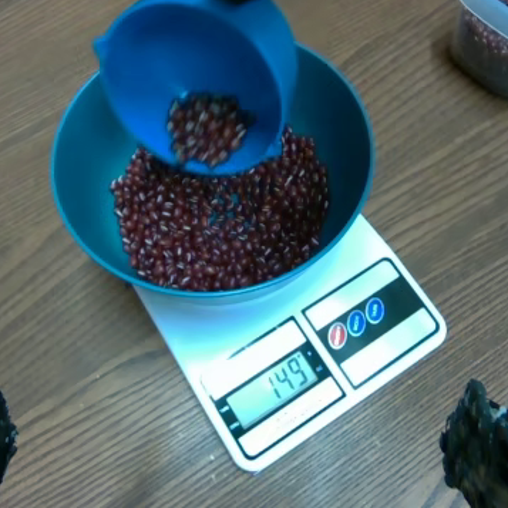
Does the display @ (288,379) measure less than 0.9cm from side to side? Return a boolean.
false

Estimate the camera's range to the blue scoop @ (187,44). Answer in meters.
around 0.201m

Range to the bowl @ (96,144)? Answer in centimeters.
around 27.3cm

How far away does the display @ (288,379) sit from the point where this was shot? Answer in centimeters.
around 27.2cm

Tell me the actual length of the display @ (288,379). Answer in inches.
around 2.0in

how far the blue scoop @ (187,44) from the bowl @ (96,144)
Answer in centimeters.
around 9.8cm

